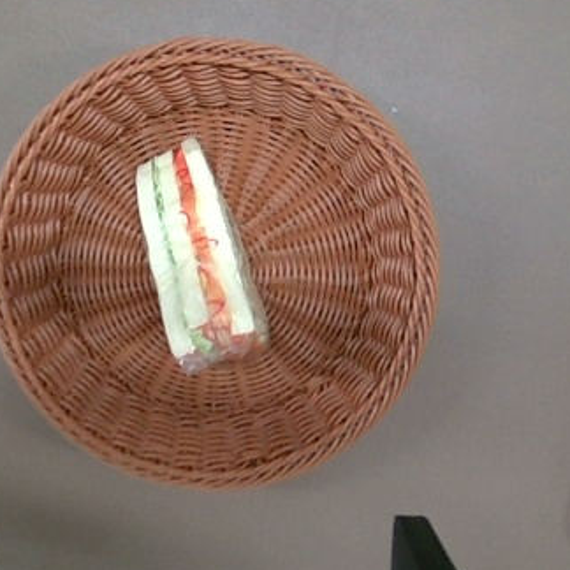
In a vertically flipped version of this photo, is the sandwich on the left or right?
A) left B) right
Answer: A
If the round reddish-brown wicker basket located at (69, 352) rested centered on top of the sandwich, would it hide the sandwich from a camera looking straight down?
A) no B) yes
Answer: B
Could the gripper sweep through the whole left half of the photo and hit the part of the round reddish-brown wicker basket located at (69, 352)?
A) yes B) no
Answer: A
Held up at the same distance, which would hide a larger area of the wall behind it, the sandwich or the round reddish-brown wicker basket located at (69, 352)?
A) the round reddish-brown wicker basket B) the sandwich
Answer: A
